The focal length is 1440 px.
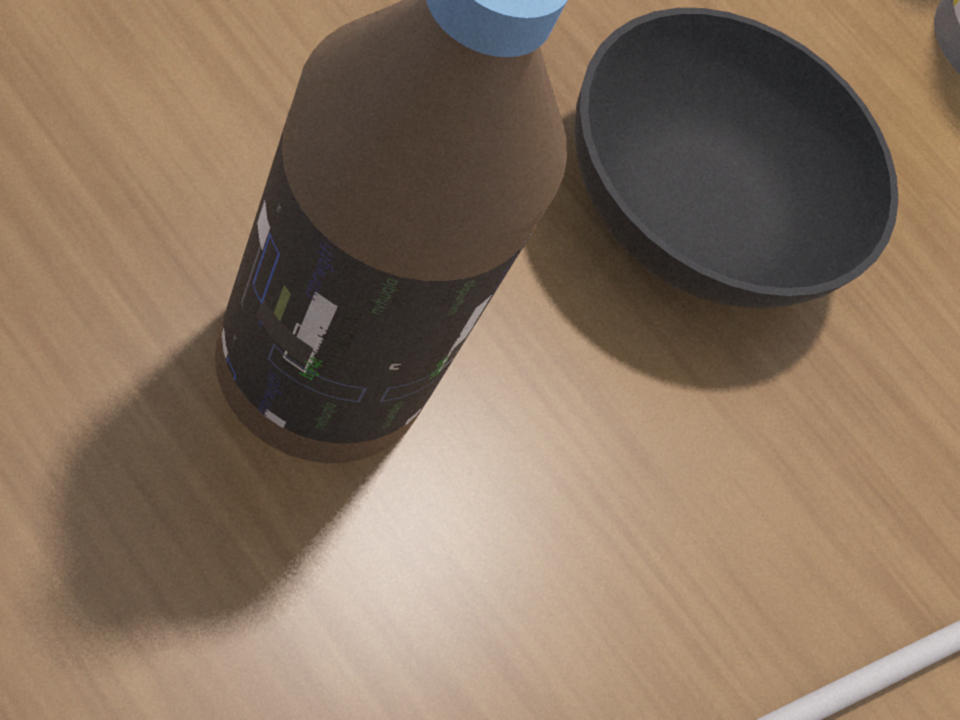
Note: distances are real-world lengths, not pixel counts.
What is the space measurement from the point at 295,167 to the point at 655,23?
8.75 inches

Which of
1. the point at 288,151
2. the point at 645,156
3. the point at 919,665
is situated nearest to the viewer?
the point at 288,151

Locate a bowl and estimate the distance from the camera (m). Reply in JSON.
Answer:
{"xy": [733, 159], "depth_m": 0.558}

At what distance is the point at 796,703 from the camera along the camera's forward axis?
0.453 m

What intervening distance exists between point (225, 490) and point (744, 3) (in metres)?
0.319

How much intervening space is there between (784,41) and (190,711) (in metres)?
0.324

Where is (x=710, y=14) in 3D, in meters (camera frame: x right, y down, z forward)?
(0.086, -0.128, 0.536)

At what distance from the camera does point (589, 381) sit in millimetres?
495

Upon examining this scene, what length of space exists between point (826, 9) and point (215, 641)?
0.386 meters

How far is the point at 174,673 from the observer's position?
0.405 meters

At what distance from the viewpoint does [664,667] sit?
0.452 meters

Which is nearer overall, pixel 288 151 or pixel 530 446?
pixel 288 151

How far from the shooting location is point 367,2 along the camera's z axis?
54.5 centimetres

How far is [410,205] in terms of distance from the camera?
1.102ft

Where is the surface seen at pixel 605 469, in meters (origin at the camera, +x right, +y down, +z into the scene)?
(0.042, 0.036, 0.480)

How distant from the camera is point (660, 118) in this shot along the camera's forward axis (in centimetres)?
55.2

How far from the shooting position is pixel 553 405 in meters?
0.485

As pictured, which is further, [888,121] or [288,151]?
[888,121]
